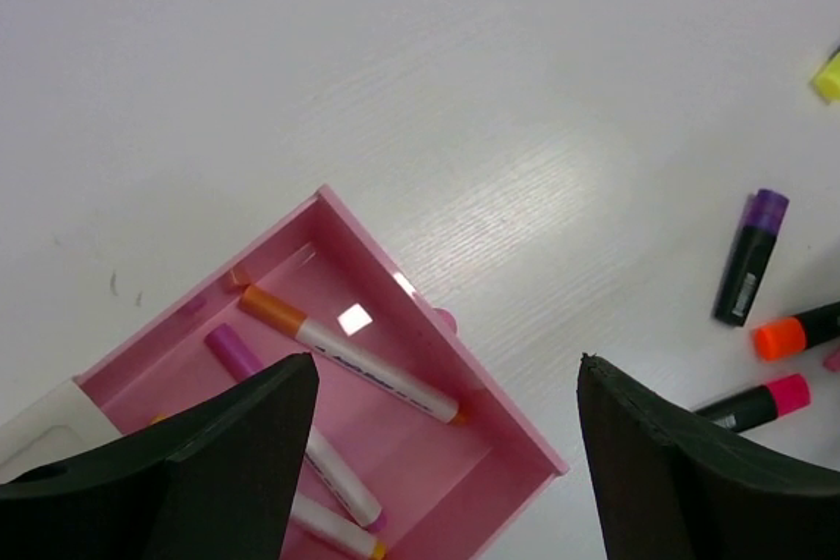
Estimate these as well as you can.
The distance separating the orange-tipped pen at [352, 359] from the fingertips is 13 cm.
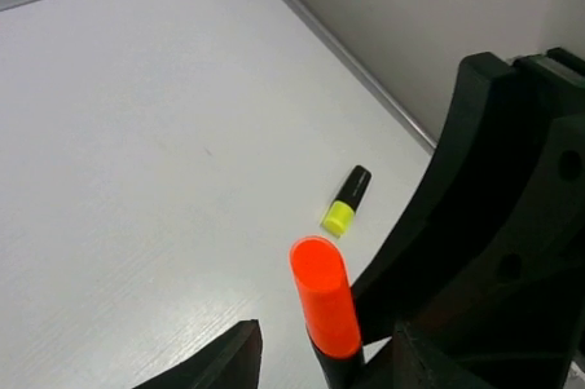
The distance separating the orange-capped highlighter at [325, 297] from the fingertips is 1 cm.
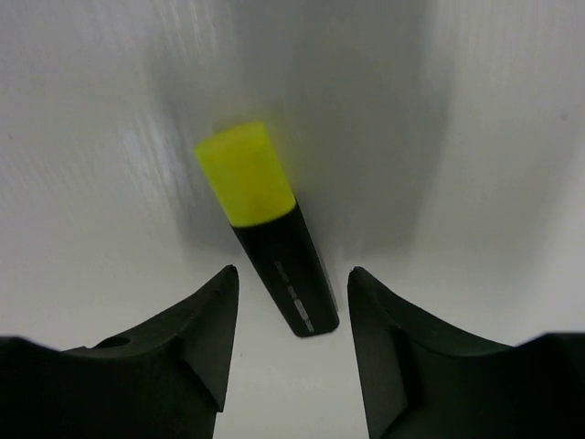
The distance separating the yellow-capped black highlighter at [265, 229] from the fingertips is 3 cm.
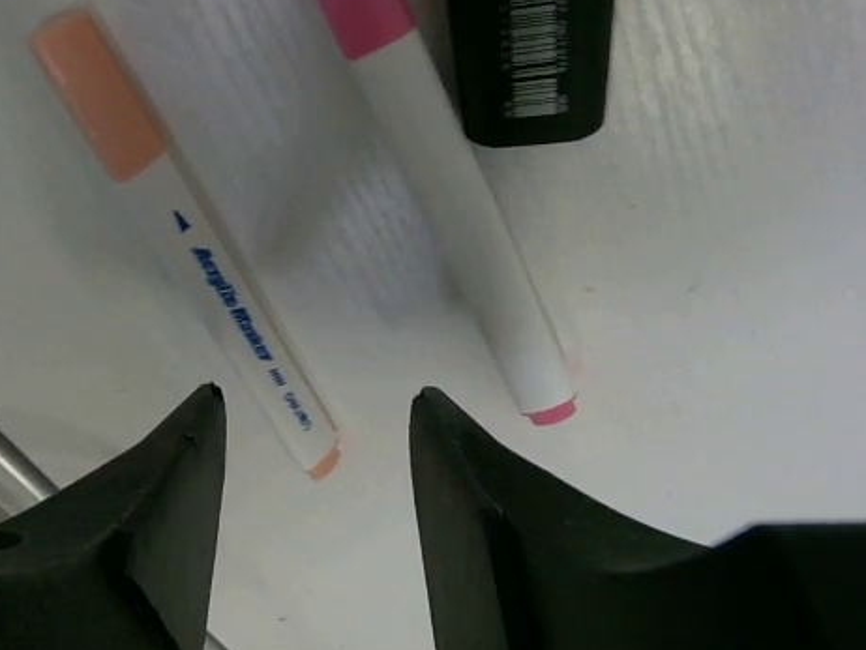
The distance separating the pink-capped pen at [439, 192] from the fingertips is 5 cm.
